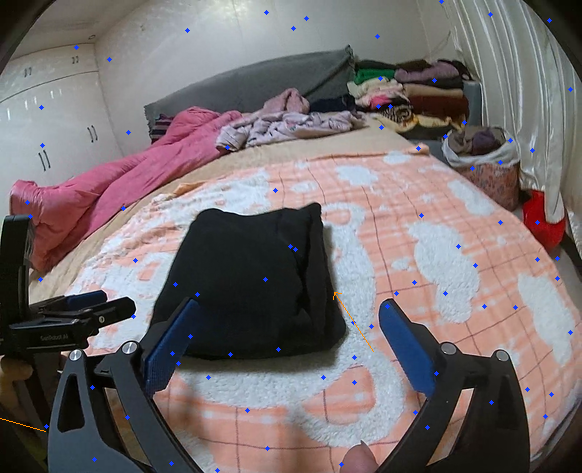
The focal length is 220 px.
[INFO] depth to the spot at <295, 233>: 0.264 m
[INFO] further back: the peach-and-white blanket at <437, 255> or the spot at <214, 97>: The spot at <214, 97>
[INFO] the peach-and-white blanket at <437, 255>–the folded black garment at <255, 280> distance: 0.226 m
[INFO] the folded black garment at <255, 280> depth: 0.206 m
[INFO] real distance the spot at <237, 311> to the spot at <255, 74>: 2.137 m
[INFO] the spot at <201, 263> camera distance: 0.245 m
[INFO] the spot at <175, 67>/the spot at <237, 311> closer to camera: The spot at <237, 311>
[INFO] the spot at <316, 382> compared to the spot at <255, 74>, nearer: The spot at <316, 382>
